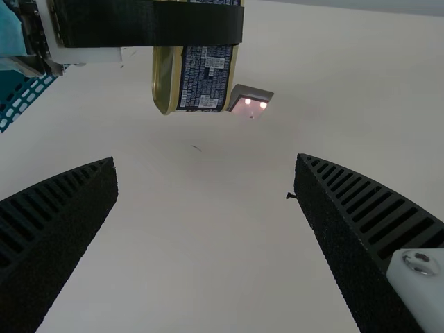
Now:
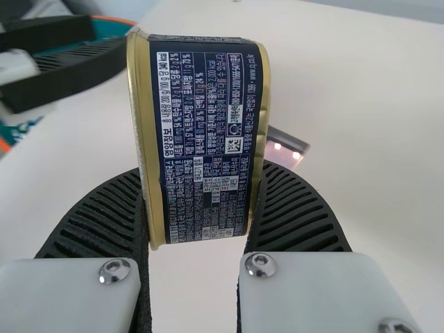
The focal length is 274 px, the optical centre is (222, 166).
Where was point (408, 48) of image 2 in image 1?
[337, 23]
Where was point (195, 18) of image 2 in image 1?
hidden
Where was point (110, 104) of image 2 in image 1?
[101, 84]
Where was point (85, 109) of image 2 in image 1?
[77, 91]
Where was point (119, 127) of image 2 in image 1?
[114, 100]
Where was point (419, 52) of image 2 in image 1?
[344, 24]
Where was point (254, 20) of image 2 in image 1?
hidden
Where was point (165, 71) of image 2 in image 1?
out of view
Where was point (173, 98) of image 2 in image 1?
out of view
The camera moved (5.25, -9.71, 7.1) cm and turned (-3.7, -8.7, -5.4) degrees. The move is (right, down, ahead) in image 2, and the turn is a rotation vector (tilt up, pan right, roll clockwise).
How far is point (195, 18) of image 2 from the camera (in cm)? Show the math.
Same point in image 1: hidden, so can't triangulate
Depth by eye ≈ 46.6 cm
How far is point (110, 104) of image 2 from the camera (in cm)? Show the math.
Same point in image 1: (101, 84)
Lens distortion: small
Corrected for the turn = (101, 84) rotated by (3.7, 8.7, 5.4) degrees = (154, 60)
Shift in x = 154 - 110 = 44 px
Pixels from centre = 154 - 222 = -68 px
Depth = (focal length · move right - pixels from centre · move ahead) / shift = (274 · 5.25 - (-68) · 7.1) / 44 = (1438.5 - (-482.8)) / 44 = 1921.3 / 44 = 43.7 cm
